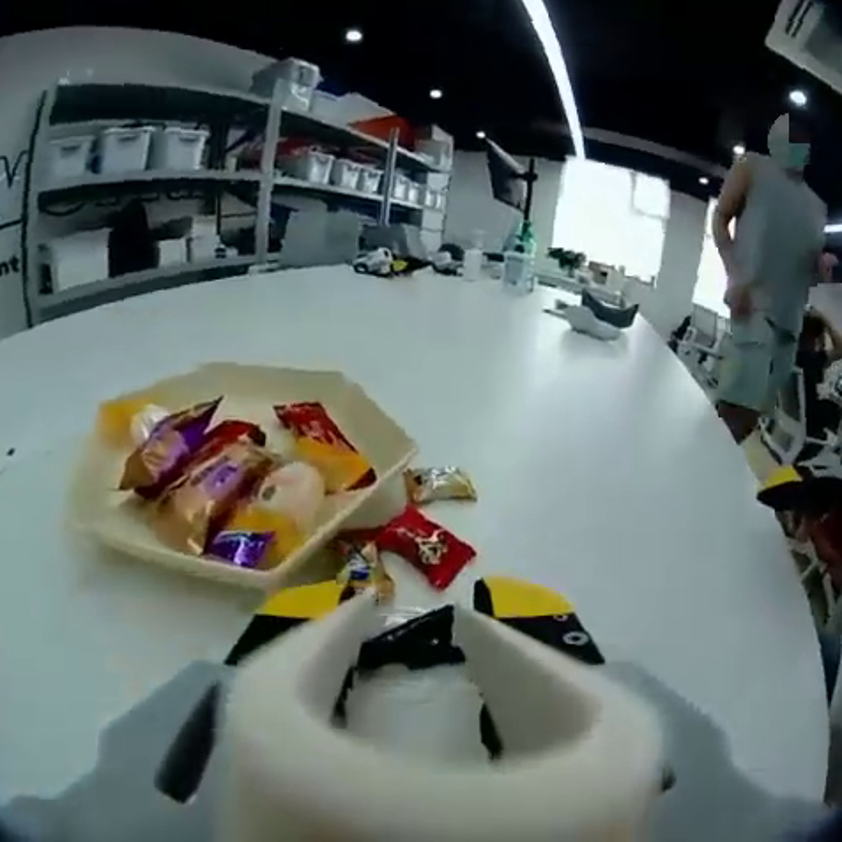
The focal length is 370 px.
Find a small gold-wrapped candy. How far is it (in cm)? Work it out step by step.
Pixel: (443, 482)
Edge pixels: (407, 487), (471, 482)
Apparent size = √((471 − 407)² + (487 − 482)²) = 64 px
Actual size ≈ 3.8 cm
Depth = focal length × actual size ÷ apparent size = 370 × 3.8 ÷ 64 = 22.0 cm
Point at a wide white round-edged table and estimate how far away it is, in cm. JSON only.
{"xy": [604, 505], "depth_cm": 22.6}
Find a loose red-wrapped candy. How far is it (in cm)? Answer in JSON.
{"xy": [427, 543], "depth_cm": 16.5}
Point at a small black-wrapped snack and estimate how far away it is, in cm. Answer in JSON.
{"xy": [404, 635], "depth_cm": 12.4}
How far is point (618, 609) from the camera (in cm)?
15.0
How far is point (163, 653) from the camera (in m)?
0.100
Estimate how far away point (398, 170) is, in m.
3.532
